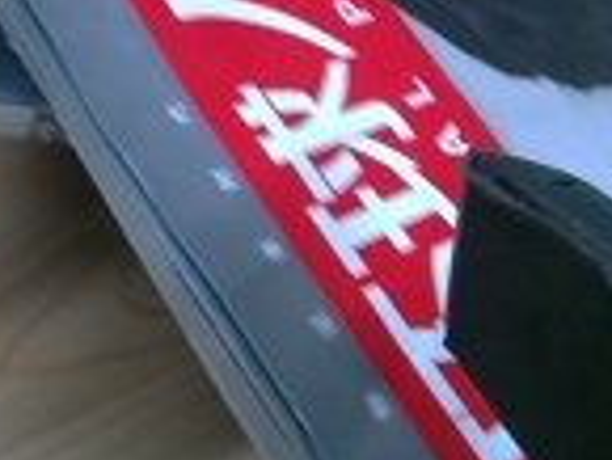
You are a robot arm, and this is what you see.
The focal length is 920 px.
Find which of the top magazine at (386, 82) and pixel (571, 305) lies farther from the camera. the top magazine at (386, 82)
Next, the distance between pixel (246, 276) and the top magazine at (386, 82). ~0.046 metres
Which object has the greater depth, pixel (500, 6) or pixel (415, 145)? pixel (500, 6)
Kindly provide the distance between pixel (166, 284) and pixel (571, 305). ~0.049 metres
